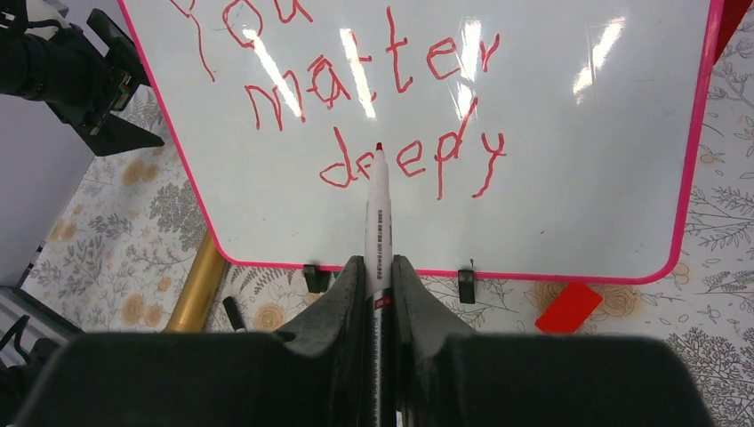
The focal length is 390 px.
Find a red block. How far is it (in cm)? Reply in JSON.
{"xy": [564, 316], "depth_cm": 30.3}
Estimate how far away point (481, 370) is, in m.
0.033
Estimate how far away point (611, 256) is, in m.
0.286
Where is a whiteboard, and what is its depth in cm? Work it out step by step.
Pixel: (297, 80)
Edges: (176, 141), (697, 141)
Apparent size = 697 - 176 = 521 px
Real size: about 41.8 cm
Distance = focal length * real size / apparent size = 390 * 41.8 / 521 = 31.3 cm
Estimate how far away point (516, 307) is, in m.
0.330
